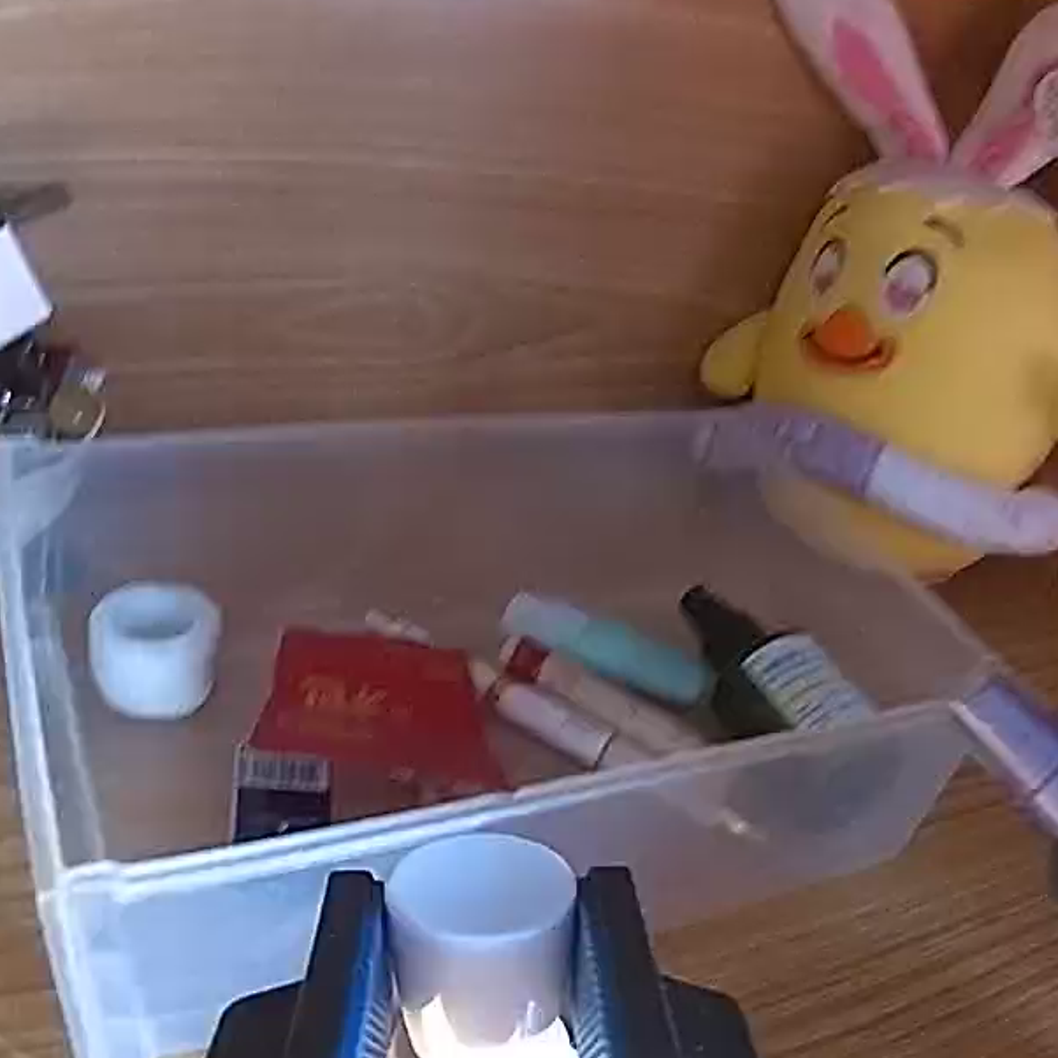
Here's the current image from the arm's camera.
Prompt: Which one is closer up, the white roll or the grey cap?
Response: grey cap

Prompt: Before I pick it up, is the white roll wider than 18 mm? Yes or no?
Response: Yes

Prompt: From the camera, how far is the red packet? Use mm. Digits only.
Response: 275

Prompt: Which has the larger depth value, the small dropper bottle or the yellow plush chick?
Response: yellow plush chick

